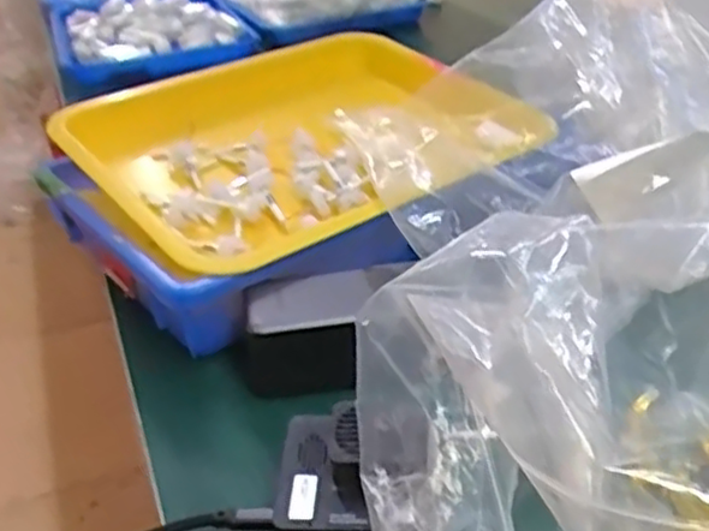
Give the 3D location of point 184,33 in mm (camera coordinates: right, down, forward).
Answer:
(-229, -313, 1066)

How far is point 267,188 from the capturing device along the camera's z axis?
22.43 inches

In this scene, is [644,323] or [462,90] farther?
[462,90]

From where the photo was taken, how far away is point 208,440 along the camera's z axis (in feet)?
1.546

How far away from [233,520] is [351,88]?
44.4cm

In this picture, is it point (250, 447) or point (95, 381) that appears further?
point (95, 381)

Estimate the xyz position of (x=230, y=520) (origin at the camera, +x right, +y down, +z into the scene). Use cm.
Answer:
(-5.9, 12.0, 37.9)

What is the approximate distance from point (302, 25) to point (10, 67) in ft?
5.896

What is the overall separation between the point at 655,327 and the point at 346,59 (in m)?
0.391

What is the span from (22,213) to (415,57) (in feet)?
5.887

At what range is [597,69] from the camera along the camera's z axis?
54.7 centimetres

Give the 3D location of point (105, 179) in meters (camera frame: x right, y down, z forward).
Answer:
(-0.206, -0.071, 0.656)

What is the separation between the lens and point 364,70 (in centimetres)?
72.1

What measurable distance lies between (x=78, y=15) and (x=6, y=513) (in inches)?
32.88

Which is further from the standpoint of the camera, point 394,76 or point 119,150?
point 394,76

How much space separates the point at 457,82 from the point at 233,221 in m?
0.200

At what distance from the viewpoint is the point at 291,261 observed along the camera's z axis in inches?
19.16

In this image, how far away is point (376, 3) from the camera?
3.420ft

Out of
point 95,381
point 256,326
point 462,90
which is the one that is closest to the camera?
point 256,326

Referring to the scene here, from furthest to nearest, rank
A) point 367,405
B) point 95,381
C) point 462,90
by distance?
point 95,381 > point 462,90 > point 367,405

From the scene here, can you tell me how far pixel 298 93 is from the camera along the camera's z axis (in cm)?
70.9

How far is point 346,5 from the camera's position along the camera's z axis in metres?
1.034

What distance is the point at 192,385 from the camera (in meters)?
0.499
